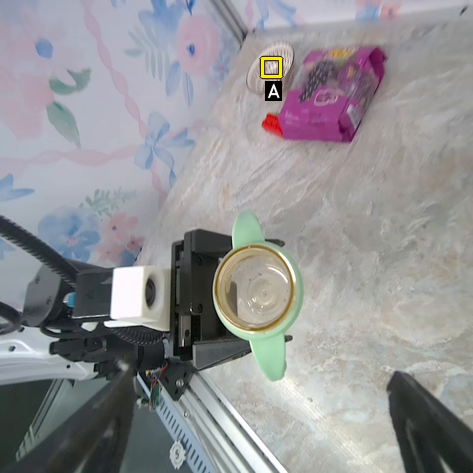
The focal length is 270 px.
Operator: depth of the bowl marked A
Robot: 59.1 cm
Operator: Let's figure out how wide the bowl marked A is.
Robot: 8.5 cm
